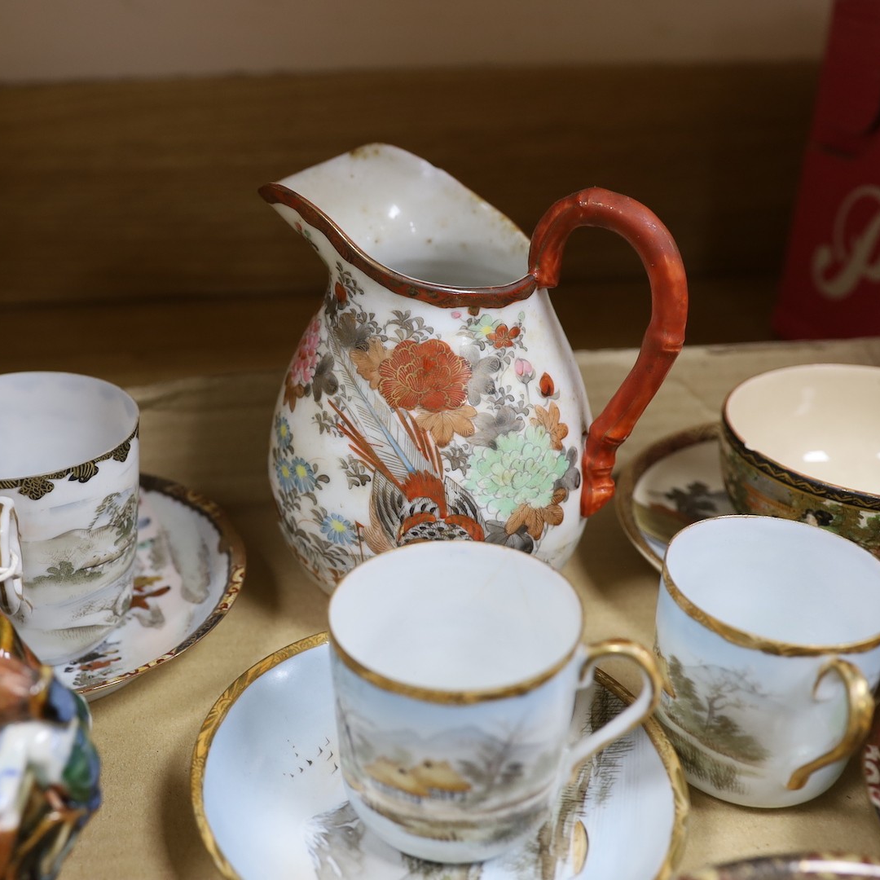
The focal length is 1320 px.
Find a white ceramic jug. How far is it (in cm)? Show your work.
Position in the image: (446, 366)
Opposite edges: (414, 540), (477, 200)
Apparent size = sqrt((477 - 414)^2 + (540 - 200)^2) = 346 px
True size: about 10.1 cm
Depth = focal length * true size / apparent size = 1320 * 10.1 / 346 = 38.5 cm
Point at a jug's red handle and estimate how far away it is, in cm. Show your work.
Position in the image: (654, 336)
Opposite edges: (609, 190), (609, 496)
Apparent size = 496 - 190 = 306 px
True size: about 8.8 cm
Depth = focal length * true size / apparent size = 1320 * 8.8 / 306 = 38.0 cm
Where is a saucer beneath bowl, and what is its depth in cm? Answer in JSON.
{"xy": [160, 590], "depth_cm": 45.1}
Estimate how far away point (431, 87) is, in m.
0.58
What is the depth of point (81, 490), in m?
0.38
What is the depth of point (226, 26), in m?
0.57
